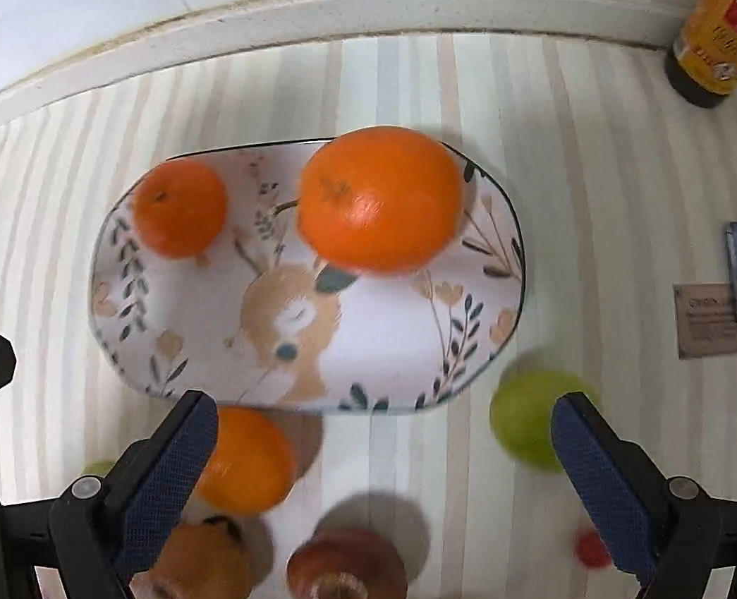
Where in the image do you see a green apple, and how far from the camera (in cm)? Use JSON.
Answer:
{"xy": [530, 417], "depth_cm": 19.8}

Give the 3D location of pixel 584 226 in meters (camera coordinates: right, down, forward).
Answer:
(0.137, -0.045, 0.252)

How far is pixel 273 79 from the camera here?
0.301 metres

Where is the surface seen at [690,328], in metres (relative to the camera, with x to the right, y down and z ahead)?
(0.210, 0.022, 0.230)

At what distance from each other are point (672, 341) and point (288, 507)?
10.40 inches

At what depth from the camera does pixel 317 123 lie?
0.948 feet

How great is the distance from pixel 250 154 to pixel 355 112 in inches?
3.15

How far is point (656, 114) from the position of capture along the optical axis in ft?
0.842

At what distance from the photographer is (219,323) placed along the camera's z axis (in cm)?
26.4

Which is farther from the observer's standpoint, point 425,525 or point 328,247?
point 425,525

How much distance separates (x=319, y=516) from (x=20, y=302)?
31.7 centimetres

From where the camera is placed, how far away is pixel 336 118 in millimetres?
288

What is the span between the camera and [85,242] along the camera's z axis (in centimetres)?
30.1

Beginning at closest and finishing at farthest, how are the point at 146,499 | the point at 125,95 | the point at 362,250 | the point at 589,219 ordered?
1. the point at 146,499
2. the point at 362,250
3. the point at 589,219
4. the point at 125,95

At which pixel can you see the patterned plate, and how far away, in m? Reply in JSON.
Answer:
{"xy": [160, 352], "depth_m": 0.262}

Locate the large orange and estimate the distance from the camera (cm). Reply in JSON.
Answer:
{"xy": [381, 199], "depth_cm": 19.3}

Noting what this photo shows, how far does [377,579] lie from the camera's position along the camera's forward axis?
18.6cm

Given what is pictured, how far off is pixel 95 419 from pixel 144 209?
0.166 meters

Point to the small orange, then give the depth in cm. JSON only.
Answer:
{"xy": [179, 209], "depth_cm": 23.1}

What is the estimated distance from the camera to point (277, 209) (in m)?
0.271

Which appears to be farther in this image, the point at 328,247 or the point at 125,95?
the point at 125,95
